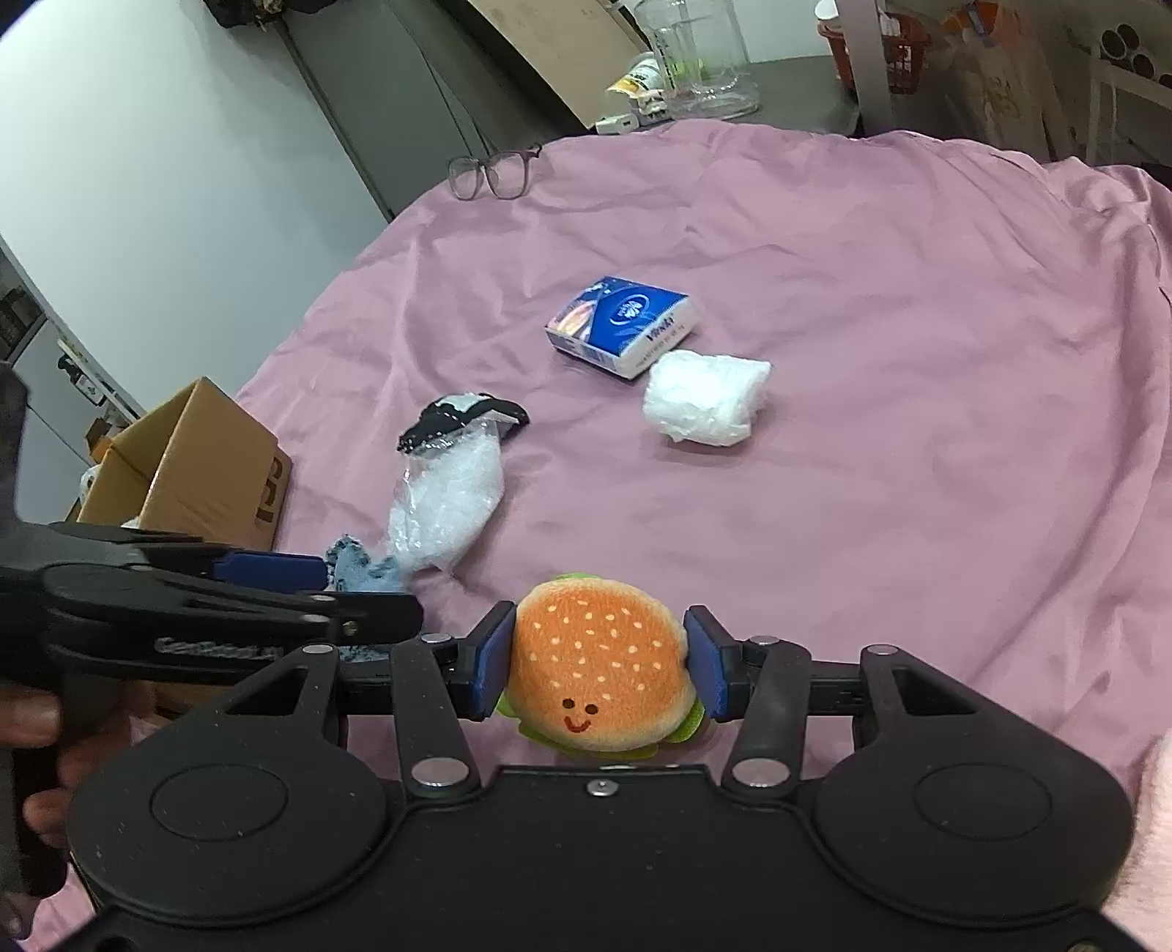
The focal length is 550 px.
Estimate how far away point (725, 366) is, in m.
0.211
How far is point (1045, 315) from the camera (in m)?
0.200
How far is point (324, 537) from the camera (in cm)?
28.5
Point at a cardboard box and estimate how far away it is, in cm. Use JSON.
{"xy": [197, 467], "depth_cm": 25.2}
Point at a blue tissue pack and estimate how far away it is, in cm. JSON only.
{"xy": [616, 325], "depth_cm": 26.8}
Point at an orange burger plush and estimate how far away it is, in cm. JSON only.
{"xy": [600, 679], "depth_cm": 11.8}
